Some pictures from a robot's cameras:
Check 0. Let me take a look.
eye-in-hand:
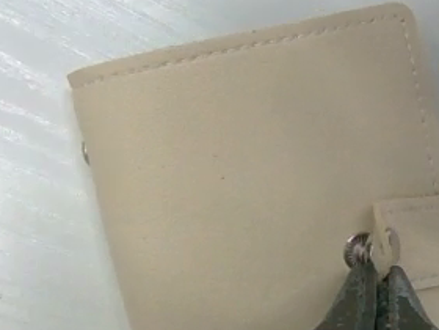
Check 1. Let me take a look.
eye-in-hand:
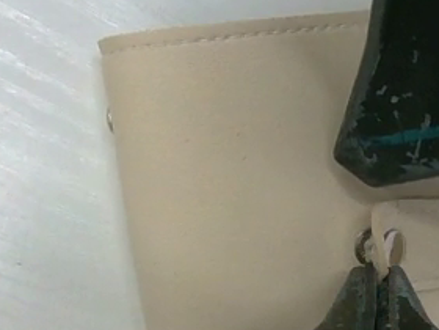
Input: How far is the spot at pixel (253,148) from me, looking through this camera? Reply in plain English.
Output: The distance between the camera and the spot at pixel (253,148) comes out to 14.7 centimeters.
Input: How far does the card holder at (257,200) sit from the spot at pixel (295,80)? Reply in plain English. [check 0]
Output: The actual distance between the spot at pixel (295,80) and the card holder at (257,200) is close to 2.7 centimeters.
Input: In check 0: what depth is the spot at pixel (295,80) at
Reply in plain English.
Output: The distance between the lens and the spot at pixel (295,80) is 14.6 centimeters.
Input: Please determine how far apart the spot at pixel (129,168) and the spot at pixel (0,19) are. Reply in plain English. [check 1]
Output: The 3D distance between the spot at pixel (129,168) and the spot at pixel (0,19) comes to 3.8 centimeters.
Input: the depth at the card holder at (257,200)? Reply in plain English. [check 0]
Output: As far as I can tell, the card holder at (257,200) is 14.8 centimeters from the camera.
